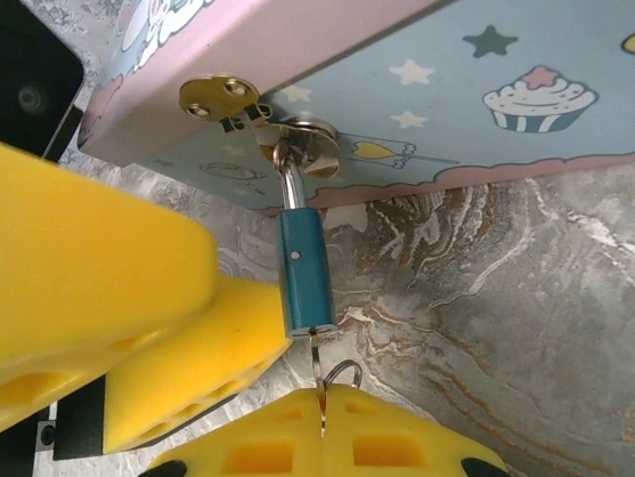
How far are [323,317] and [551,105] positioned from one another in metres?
0.054

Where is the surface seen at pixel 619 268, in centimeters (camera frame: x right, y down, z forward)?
(5.8, 0.6, 8.4)

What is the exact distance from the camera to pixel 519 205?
0.103m

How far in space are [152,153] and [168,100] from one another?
3.1cm

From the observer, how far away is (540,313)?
92 mm

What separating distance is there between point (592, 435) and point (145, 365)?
10.3cm

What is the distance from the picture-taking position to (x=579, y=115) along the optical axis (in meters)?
0.077

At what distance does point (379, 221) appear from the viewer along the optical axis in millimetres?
137

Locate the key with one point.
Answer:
(317, 362)

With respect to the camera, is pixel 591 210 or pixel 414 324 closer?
pixel 591 210

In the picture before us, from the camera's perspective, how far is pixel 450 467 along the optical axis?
61 millimetres

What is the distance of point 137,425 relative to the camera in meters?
0.113

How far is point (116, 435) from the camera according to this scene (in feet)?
0.373

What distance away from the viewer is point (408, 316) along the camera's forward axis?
0.117 metres

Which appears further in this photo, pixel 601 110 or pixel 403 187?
pixel 403 187

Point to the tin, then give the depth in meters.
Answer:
(498, 71), 0.069 meters

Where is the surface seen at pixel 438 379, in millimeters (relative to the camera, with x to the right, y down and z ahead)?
(29, 34, 106)

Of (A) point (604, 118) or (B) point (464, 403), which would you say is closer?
(A) point (604, 118)

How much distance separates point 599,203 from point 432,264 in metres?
0.041
